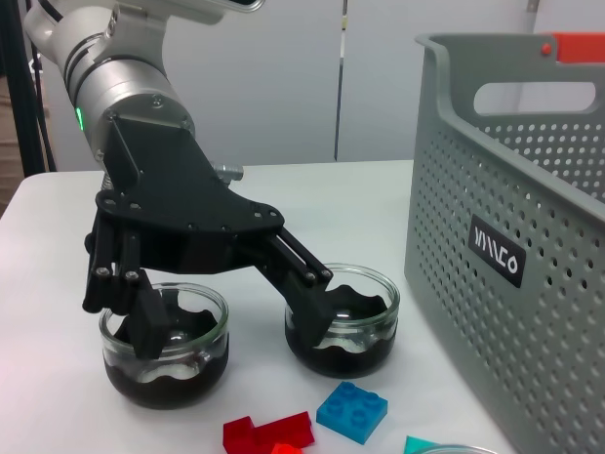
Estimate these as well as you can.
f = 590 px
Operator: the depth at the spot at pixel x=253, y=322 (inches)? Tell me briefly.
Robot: About 17.1 in.
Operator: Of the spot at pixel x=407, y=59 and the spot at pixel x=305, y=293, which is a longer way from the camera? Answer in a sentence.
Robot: My answer is the spot at pixel x=407, y=59.
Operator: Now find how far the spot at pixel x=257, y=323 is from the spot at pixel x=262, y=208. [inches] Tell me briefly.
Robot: Around 6.4 in.
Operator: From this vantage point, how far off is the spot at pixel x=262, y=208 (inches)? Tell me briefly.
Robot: 11.6 in.
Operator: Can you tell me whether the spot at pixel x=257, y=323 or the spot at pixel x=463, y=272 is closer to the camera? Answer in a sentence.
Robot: I'd say the spot at pixel x=463, y=272.
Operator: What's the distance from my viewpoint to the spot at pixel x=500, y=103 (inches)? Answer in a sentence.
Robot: I'd estimate 32.7 in.
